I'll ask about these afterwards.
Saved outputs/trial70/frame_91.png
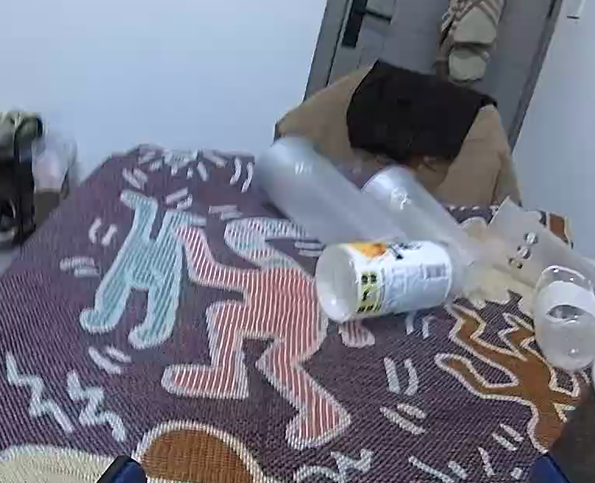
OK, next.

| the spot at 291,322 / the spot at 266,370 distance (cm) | 6.4 |
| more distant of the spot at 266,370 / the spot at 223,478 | spot at 266,370 |
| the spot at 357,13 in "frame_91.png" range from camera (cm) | 163.8 |
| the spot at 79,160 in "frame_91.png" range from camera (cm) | 180.7 |
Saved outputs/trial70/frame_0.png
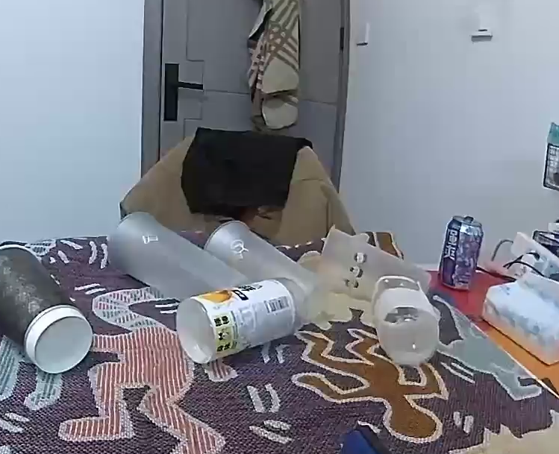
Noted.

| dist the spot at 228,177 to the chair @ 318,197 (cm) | 24.1 |
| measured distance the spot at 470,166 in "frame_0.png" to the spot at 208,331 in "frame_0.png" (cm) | 121.4 |
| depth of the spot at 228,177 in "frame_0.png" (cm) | 117.0 |
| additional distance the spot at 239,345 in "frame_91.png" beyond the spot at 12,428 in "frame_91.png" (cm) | 11.3 |
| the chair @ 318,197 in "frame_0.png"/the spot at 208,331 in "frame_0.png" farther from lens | chair @ 318,197 in "frame_0.png" |
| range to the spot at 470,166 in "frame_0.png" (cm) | 136.1 |
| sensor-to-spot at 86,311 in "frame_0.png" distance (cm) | 48.0 |
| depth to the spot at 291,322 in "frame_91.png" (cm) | 38.0 |
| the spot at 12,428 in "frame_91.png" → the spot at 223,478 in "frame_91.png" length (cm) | 13.0 |
